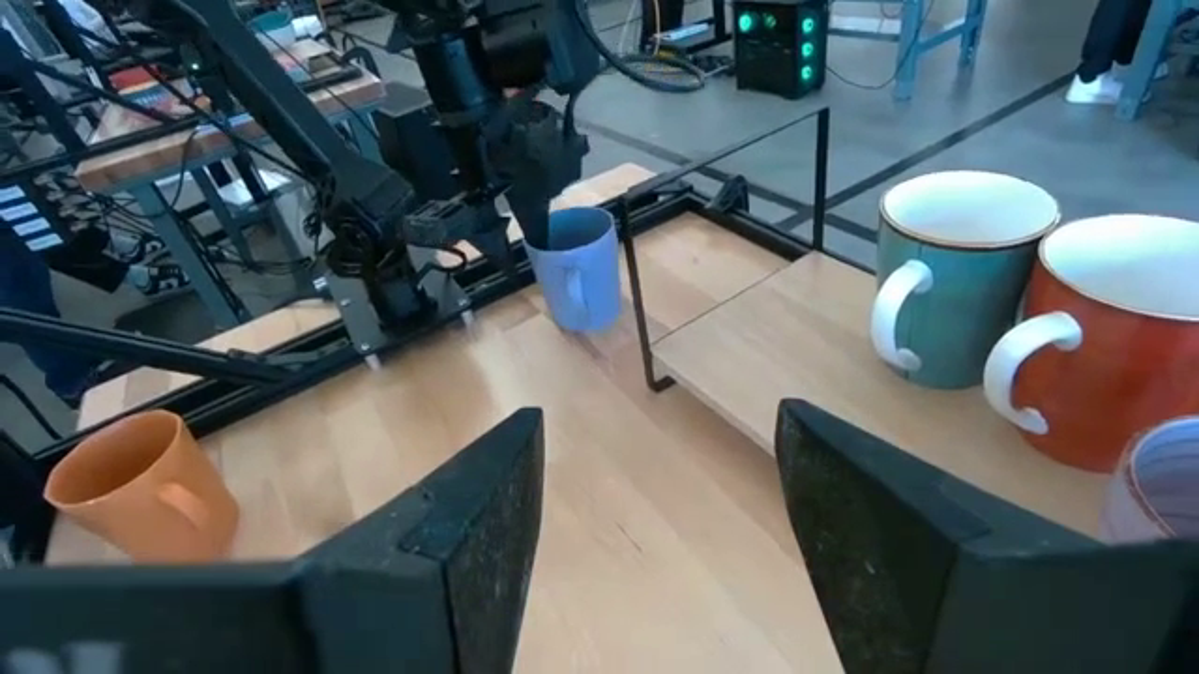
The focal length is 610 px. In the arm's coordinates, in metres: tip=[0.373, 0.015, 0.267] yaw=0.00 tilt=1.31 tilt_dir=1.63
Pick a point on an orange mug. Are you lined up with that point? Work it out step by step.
Orange mug: at (135, 485)
Going straight down, the gripper lands: below the picture
Gap right in the picture: about -0.356 m
Gap up in the picture: about 0.187 m
Picture right, in the arm's axes = (cos(yaw), sin(yaw)) = (cos(0.00), sin(0.00)) = (1.000, 0.000)
Picture up, in the arm's axes = (-sin(yaw), cos(yaw)) = (0.000, 1.000)
Move = gap right * picture right + gap up * picture up = -0.356 * (1.000, 0.000) + 0.187 * (0.000, 1.000) = (-0.356, 0.187) m
Target = tip + move = (0.373, 0.015) + (-0.356, 0.187) = (0.017, 0.202) m
Length of the move = sqrt((-0.356)^2 + 0.187^2) = 0.402 m
Lined up (within 0.02 m)? 0.402 >= 0.02, so no
